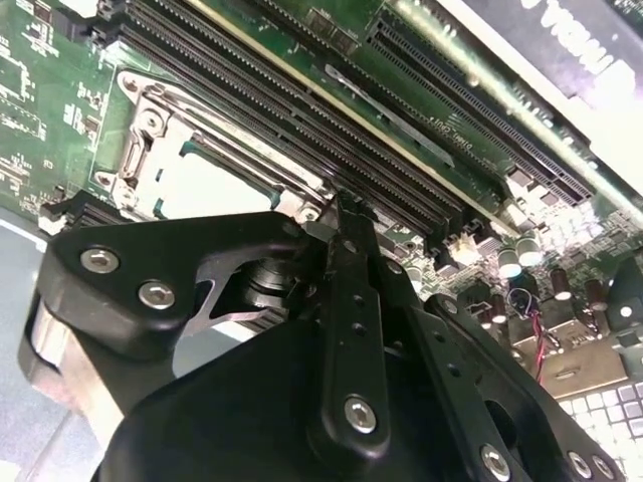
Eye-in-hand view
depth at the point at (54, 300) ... 6.7 cm.
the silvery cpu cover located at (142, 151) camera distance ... 15.7 cm.
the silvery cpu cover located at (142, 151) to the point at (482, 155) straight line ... 12.8 cm.
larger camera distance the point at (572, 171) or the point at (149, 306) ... The point at (572, 171).
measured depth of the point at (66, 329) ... 6.8 cm.
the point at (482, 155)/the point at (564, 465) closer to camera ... The point at (564, 465).
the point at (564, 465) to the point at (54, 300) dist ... 9.7 cm.
